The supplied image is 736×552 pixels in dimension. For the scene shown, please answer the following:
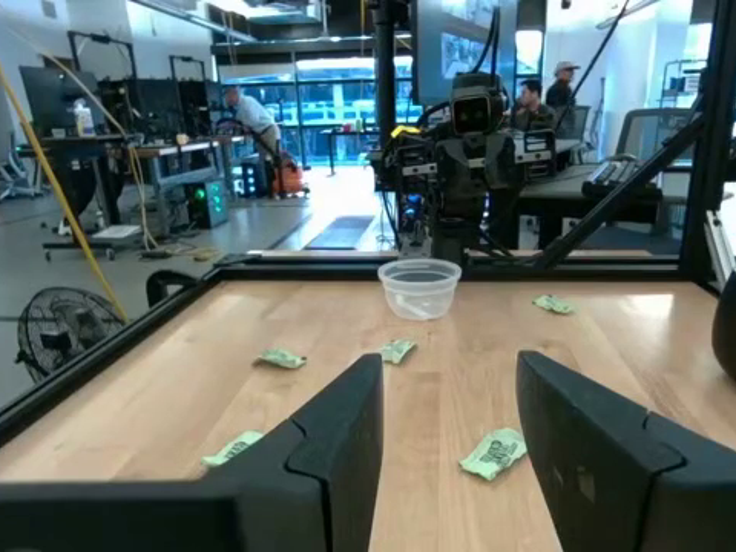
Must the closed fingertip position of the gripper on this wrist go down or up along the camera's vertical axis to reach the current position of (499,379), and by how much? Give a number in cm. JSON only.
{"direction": "down", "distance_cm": 7.9}

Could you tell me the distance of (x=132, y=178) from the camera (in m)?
4.737

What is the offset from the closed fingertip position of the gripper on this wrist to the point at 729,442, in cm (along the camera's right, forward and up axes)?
(25.5, 24.5, -10.6)

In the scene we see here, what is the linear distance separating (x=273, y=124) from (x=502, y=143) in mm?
4761

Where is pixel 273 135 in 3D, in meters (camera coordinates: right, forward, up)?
(-0.926, 4.998, 1.387)

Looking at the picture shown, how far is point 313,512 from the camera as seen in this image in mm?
53

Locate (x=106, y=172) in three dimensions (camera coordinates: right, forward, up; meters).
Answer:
(-2.386, 4.696, 0.946)

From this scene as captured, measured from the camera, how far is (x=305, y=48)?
5.147 m

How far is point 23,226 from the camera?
5.515 metres

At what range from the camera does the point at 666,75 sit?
436.5 centimetres

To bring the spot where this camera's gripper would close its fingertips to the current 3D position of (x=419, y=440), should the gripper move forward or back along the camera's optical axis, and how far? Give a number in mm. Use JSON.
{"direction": "forward", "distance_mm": 277}

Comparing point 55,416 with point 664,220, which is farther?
point 664,220

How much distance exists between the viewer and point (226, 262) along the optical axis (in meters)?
0.856

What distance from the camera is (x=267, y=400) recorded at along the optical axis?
45.4cm

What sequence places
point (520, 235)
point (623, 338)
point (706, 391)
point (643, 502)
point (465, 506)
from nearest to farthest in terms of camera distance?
point (643, 502)
point (465, 506)
point (706, 391)
point (623, 338)
point (520, 235)

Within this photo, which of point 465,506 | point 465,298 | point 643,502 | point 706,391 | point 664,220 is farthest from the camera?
point 664,220

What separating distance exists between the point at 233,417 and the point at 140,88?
4958mm

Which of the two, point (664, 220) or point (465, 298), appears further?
point (664, 220)

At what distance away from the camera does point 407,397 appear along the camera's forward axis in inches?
17.52

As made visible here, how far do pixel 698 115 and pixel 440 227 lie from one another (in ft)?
1.296

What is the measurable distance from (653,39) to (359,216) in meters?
3.162

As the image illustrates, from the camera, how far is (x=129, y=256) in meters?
4.454

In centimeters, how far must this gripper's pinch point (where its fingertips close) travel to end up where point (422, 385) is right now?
36.7

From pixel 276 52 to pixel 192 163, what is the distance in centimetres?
145.0

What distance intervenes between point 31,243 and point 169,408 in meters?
5.557

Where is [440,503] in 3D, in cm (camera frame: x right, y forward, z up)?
(4.8, 32.0, -14.9)
